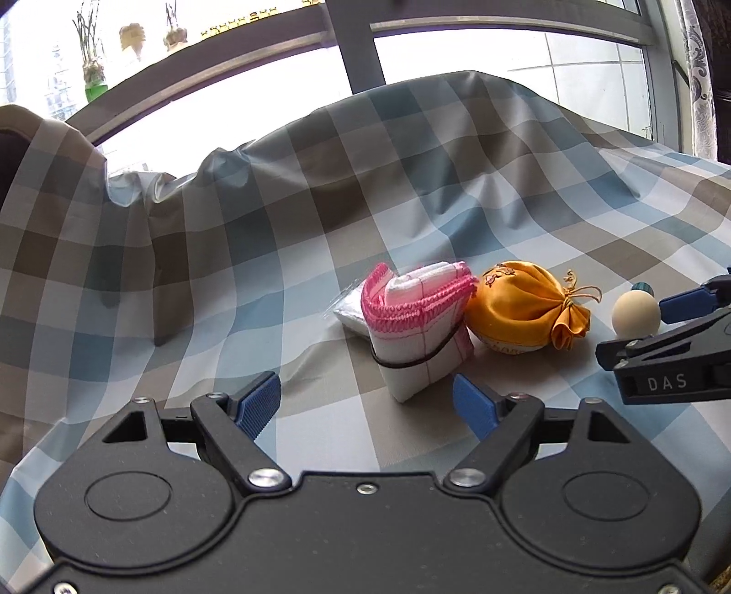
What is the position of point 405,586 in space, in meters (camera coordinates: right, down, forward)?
(0.005, 0.041, 0.035)

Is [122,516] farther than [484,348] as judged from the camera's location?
No

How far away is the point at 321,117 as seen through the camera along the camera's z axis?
41.6cm

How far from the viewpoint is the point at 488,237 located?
356mm

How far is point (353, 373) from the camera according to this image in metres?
0.243

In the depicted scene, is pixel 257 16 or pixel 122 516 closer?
pixel 122 516

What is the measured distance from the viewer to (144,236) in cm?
37.7

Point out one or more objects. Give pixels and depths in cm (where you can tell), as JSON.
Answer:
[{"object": "cream ball-headed stopper", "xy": [636, 315], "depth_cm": 17.2}, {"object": "checked cloth", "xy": [319, 255], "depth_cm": 39.9}, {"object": "orange satin pouch", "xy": [516, 315], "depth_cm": 19.7}, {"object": "crinkled clear packet", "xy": [349, 315]}]

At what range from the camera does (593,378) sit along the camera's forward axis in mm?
177

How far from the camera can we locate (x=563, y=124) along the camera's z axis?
0.425 m

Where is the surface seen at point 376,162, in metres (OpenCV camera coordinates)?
(0.009, -0.176, 0.420)

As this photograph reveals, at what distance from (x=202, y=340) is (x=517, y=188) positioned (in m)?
0.419

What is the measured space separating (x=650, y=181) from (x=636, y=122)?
2.891 feet

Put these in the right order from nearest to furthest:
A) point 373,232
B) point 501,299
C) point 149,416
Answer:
point 149,416, point 501,299, point 373,232

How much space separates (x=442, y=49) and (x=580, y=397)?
0.804m

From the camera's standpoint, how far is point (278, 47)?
0.523m

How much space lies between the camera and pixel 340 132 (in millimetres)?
417

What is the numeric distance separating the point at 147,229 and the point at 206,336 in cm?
17.7
